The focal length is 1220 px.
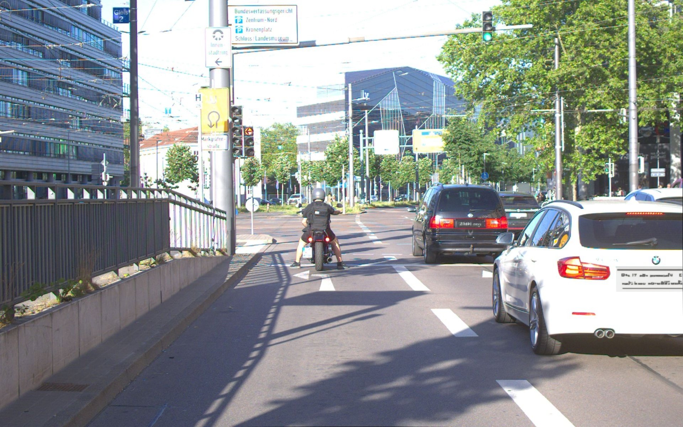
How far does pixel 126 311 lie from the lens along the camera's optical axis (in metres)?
11.9

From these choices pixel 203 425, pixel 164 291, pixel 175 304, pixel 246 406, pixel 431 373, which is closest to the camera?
pixel 203 425

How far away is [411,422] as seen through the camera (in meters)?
8.25

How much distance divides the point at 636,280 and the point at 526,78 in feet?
231

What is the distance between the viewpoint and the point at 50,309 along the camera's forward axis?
9743 mm

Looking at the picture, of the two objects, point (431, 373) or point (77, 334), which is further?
point (431, 373)

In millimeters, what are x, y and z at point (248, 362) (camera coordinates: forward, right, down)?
(11197, -830, 1400)

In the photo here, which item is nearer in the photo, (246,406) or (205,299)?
(246,406)

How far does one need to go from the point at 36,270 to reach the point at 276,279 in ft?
42.8

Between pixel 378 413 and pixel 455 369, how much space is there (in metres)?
2.36

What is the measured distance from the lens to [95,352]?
10340 millimetres

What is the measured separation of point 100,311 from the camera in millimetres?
10582

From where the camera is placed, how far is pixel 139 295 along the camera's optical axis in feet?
41.6

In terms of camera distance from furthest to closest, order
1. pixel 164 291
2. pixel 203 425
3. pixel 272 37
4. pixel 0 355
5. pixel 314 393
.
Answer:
pixel 272 37 > pixel 164 291 > pixel 314 393 > pixel 203 425 > pixel 0 355

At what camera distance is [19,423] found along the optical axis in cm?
748

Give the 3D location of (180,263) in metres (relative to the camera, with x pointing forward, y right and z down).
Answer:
(16.62, -2.17, 0.74)

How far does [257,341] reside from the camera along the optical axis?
510 inches

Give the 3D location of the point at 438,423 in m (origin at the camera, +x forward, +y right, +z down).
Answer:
(8.20, 0.66, 1.43)

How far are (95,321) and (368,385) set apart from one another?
2439 millimetres

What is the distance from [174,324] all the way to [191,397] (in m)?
4.04

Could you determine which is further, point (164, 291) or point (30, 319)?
point (164, 291)

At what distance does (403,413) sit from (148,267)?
6628 mm

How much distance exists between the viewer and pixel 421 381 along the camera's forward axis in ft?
33.0
